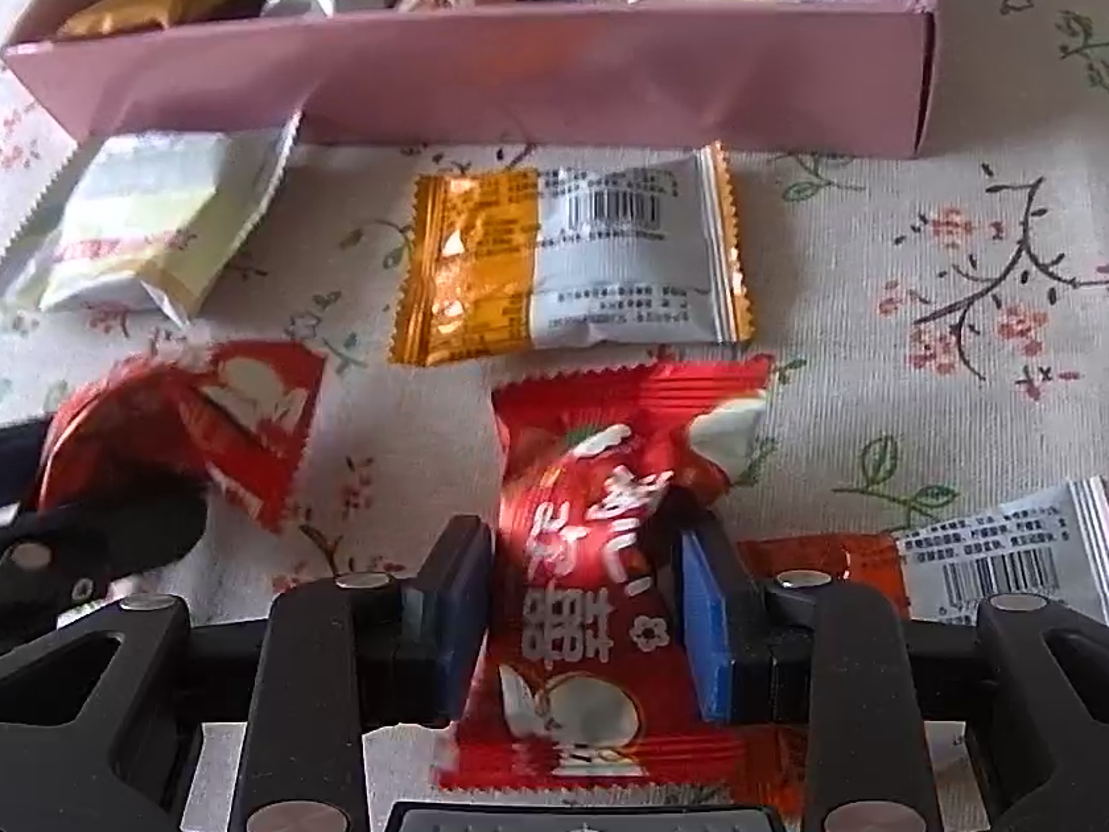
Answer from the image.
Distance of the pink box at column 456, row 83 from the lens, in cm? About 22.4 centimetres.
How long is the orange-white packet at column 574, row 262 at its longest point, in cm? My estimate is 7.3 centimetres.
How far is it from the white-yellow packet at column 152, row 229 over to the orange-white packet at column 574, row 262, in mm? About 110 millimetres, straight-line.
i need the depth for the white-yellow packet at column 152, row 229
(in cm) The white-yellow packet at column 152, row 229 sits about 23.0 centimetres away.
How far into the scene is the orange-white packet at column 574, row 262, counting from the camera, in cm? Looks like 20.2 centimetres.
